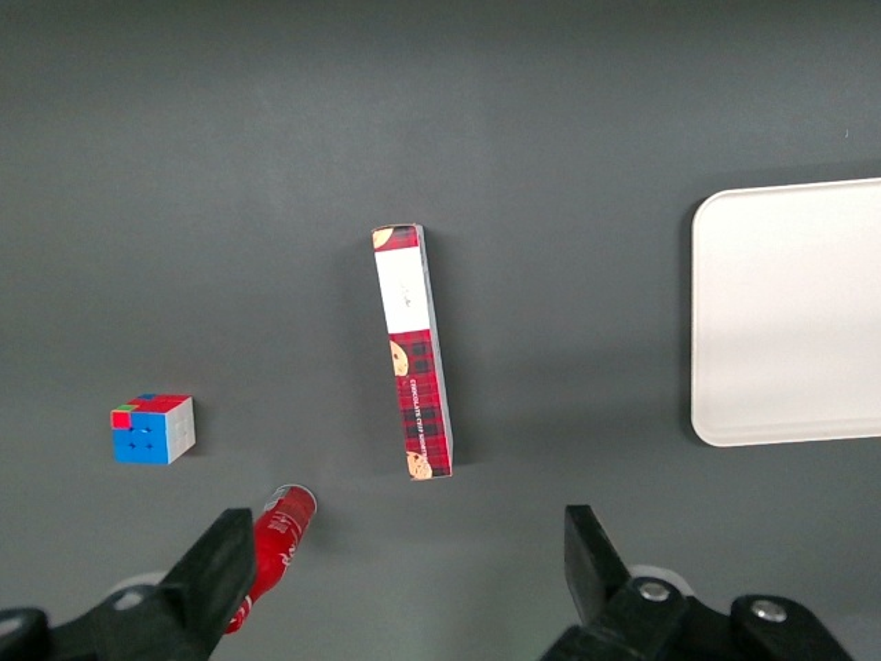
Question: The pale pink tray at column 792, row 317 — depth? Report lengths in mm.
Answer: 541

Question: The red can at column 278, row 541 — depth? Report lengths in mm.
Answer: 485

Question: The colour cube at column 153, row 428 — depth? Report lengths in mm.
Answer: 519

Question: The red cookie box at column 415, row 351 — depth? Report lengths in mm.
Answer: 472

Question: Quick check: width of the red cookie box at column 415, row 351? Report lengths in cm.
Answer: 4.1

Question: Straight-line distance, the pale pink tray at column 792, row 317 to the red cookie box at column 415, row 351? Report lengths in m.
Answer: 0.388

